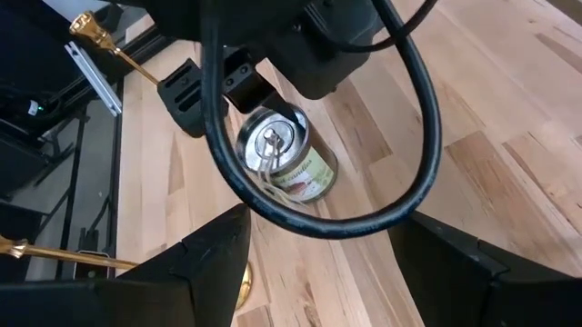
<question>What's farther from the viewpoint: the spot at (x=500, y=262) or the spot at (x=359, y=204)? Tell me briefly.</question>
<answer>The spot at (x=359, y=204), by depth.</answer>
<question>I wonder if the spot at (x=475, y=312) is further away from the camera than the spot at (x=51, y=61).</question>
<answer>no</answer>
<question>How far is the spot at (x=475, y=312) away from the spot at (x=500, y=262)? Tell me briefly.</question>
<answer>Around 1.2 cm, point to point.</answer>
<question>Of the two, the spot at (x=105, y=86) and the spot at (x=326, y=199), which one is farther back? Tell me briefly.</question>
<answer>The spot at (x=105, y=86), it's more distant.</answer>
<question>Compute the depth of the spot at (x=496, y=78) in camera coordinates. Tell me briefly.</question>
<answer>29.6 cm.</answer>
